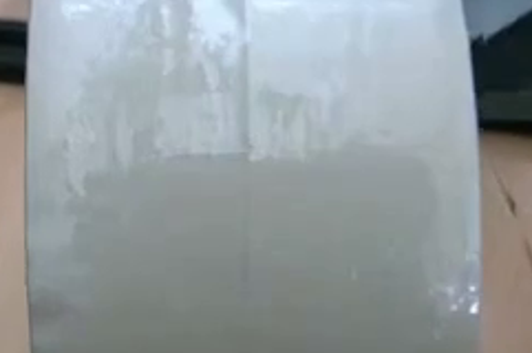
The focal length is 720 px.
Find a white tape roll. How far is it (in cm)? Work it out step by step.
Location: (257, 177)
Opposite edges: (29, 241), (477, 241)
Span in the image = 477 − 29 = 448 px
Physical span ≈ 3.8 cm
Depth = focal length × physical span ÷ span in the image = 720 × 3.8 ÷ 448 = 6.1 cm
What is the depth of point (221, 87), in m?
0.06
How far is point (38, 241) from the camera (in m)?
0.06
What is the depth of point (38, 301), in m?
0.06
